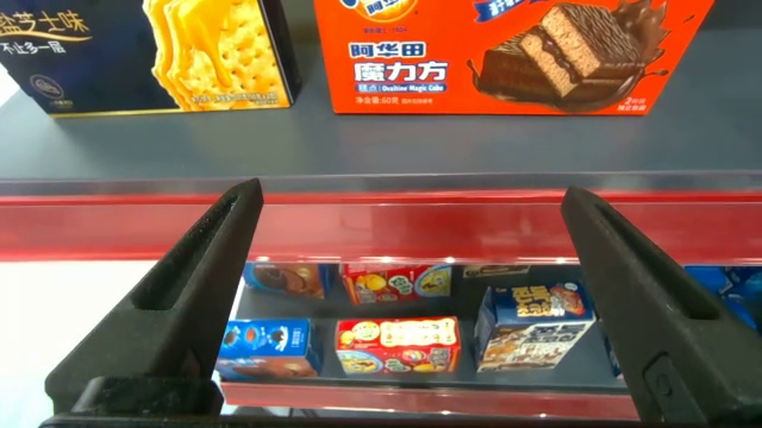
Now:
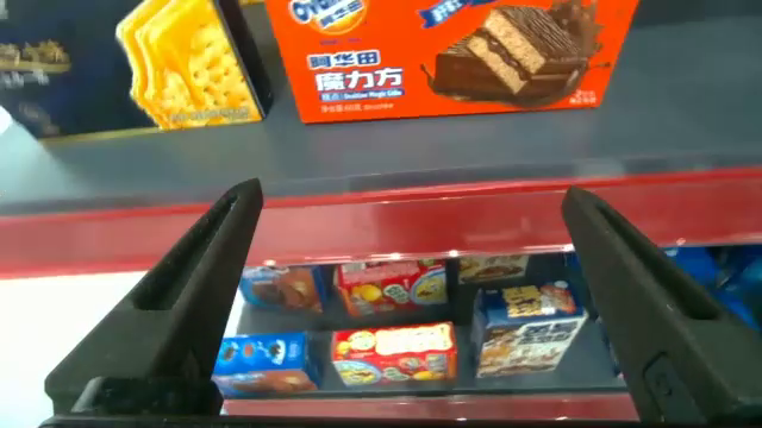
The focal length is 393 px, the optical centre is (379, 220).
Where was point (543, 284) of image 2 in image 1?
[553, 285]
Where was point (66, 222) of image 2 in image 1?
[80, 207]
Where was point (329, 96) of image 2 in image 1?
[366, 87]
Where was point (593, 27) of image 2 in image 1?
[658, 32]
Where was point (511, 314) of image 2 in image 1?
[520, 314]
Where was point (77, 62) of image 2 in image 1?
[99, 35]
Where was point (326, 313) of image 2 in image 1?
[328, 299]
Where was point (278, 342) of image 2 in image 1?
[281, 329]
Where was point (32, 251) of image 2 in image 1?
[42, 235]
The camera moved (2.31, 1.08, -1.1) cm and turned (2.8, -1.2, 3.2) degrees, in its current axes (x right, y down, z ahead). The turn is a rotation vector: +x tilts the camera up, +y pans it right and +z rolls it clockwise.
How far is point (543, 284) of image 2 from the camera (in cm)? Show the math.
In image 1: (553, 285)
Lens distortion: small
Without the rotation = (553, 285) rotated by (-2.8, 1.2, -3.2) degrees = (569, 295)
Disparity in x = 569 − 543 = 26 px
Pixels from centre = 569 − 379 = 190 px
Depth = (focal length × move right − pixels from centre × move ahead) ÷ disparity = (393 × 2.31 − 190 × (-1.1)) ÷ 26 = (907.83 − (-209)) ÷ 26 = 1116.83 ÷ 26 = 43.0 cm
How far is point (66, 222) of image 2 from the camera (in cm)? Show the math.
In image 1: (80, 207)
Lens distortion: small
Without the rotation = (80, 207) rotated by (-2.8, 1.2, -3.2) degrees = (93, 242)
Disparity in x = 93 − 66 = 27 px
Pixels from centre = 93 − 379 = -286 px
Depth = (focal length × move right − pixels from centre × move ahead) ÷ disparity = (393 × 2.31 − (-286) × (-1.1)) ÷ 27 = (907.83 − 314.6) ÷ 27 = 593.23 ÷ 27 = 22.0 cm
